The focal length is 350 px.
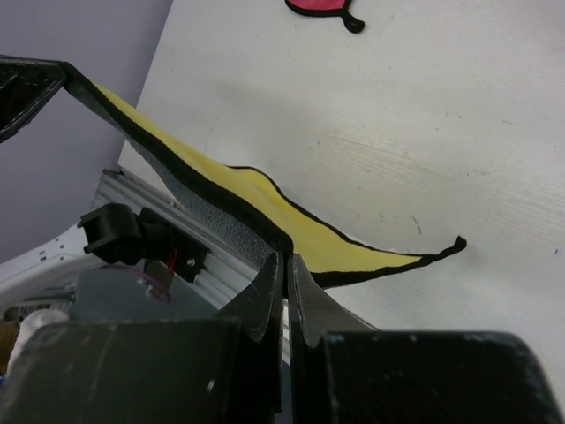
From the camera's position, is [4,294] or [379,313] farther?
[4,294]

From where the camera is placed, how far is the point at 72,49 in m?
0.661

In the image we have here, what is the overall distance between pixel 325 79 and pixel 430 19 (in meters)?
0.151

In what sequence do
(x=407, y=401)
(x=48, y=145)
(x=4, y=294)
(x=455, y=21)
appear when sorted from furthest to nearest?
(x=48, y=145) → (x=4, y=294) → (x=455, y=21) → (x=407, y=401)

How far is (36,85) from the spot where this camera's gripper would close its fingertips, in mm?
274

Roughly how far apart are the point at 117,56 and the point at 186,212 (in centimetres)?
38.4

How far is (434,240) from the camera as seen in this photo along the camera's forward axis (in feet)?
1.304

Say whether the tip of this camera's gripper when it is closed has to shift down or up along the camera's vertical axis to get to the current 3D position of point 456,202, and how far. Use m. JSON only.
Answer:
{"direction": "up", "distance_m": 0.035}

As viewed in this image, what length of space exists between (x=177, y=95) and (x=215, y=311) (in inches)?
16.77

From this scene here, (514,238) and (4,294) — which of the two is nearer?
(514,238)

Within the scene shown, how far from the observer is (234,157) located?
0.584 meters

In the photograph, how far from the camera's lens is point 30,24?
0.604 metres

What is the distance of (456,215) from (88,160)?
75.1 cm

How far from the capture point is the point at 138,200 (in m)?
0.716

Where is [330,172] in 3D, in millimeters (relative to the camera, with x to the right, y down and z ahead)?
(57, -62, 481)

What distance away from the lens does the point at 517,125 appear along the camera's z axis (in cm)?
36.3

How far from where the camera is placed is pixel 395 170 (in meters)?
0.432

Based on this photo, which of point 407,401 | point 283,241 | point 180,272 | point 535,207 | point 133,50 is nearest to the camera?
point 407,401

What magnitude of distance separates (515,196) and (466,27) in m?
0.206

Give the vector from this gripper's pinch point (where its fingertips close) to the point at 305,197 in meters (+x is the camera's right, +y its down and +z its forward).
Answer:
(0.025, -0.047, 0.350)

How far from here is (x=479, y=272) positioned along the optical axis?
369 mm

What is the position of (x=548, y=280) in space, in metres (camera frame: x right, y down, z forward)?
(0.254, 0.062, 0.336)

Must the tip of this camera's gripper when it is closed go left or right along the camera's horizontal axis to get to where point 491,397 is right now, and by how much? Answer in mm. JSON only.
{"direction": "right", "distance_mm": 19}

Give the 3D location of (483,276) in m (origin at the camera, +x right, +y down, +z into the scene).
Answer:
(0.207, 0.062, 0.367)

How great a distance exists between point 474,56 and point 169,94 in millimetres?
557

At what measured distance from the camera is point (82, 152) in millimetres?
752

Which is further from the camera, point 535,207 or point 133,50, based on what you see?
point 133,50
